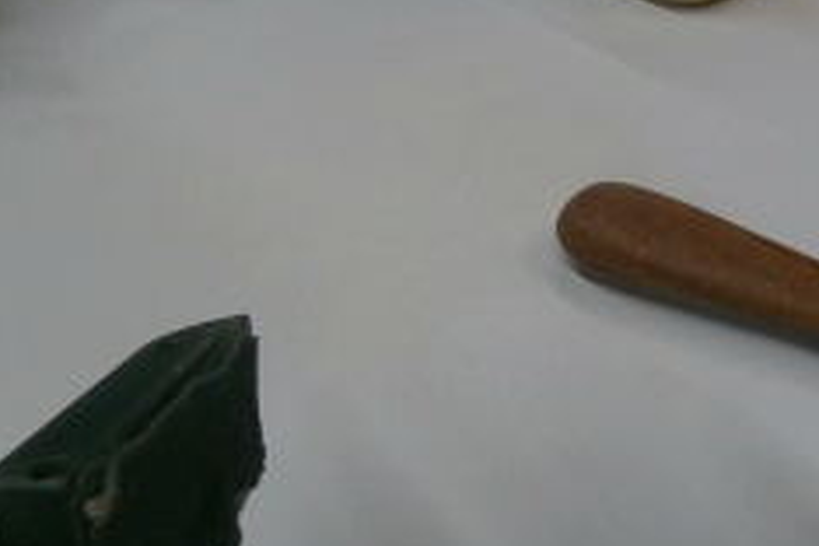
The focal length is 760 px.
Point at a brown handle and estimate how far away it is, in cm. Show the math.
Location: (652, 243)
Edges: (742, 315), (769, 243)
Apparent span = √((769 − 742)² + (315 − 243)²) = 77 px
Real span ≈ 1.9 cm
Distance from the camera = focal length × real span / apparent span = 760 × 1.9 / 77 = 18.8 cm
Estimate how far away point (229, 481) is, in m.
0.082
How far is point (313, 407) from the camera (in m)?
0.179
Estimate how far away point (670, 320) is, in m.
0.195
